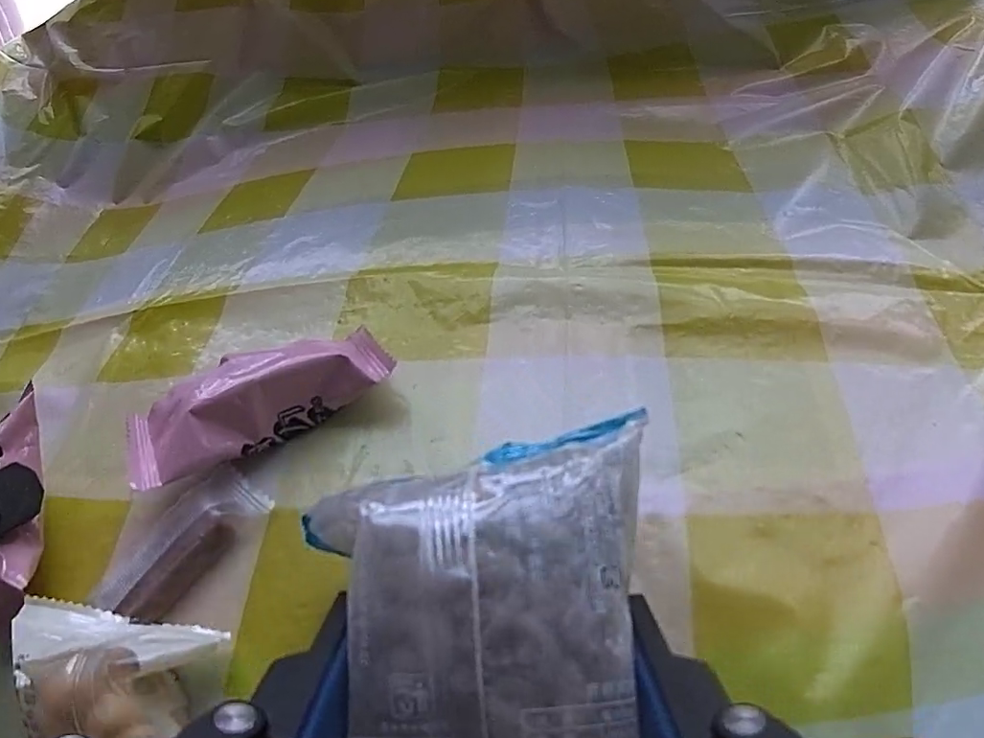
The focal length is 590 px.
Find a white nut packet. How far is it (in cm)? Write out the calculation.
Position in the image: (492, 629)
Edge pixels: (349, 603), (627, 603)
Size in pixels = 627 - 349 = 278 px
Real size ~ 4.8 cm
Distance = focal length * real size / size in pixels = 590 * 4.8 / 278 = 10.2 cm
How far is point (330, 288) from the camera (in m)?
0.22
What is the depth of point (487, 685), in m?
0.09
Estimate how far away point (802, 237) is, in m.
0.21
